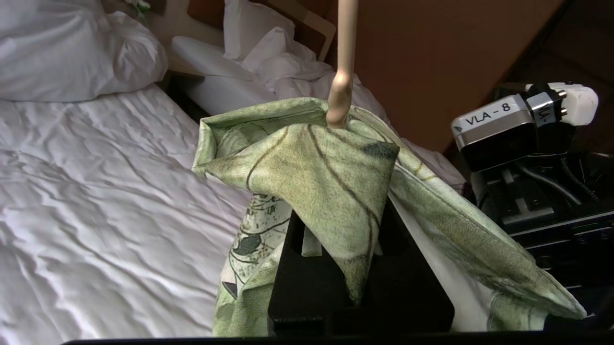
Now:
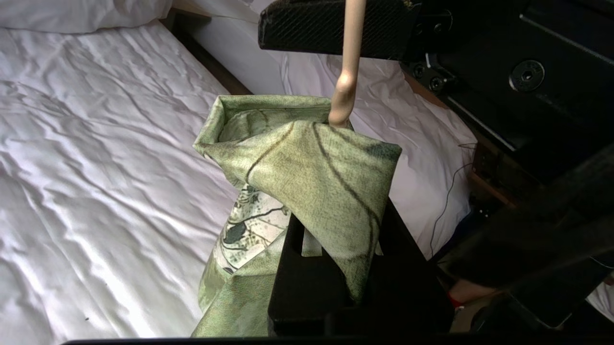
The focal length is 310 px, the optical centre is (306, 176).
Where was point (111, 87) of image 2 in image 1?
[108, 150]
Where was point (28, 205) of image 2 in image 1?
[20, 274]
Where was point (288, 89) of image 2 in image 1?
hidden
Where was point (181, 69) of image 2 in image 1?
[175, 128]
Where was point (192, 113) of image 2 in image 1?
[185, 171]
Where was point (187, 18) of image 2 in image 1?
[182, 78]
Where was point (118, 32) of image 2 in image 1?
[116, 98]
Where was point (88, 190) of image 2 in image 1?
[81, 255]
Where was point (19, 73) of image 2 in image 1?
[21, 142]
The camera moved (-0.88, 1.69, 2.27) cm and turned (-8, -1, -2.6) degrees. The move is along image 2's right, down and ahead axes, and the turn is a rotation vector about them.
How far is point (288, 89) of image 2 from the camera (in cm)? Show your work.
Match in image 1: hidden, so can't triangulate
Depth by eye ~ 148.5 cm
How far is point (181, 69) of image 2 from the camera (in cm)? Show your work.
Match in image 1: (175, 128)
Lens distortion: small
Corrected for the turn = (175, 128) rotated by (8, 1, 2.6) degrees = (180, 77)
Disparity in y = 77 - 69 = 8 px, too small to triangulate
Depth by eye ~ 87.1 cm
